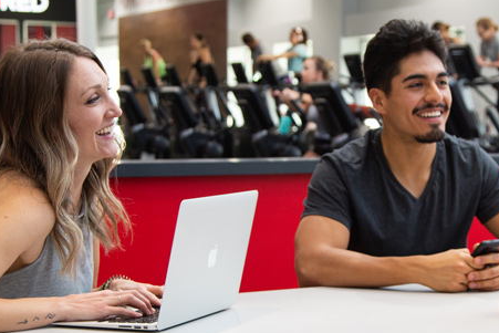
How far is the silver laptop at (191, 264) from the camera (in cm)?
138.8
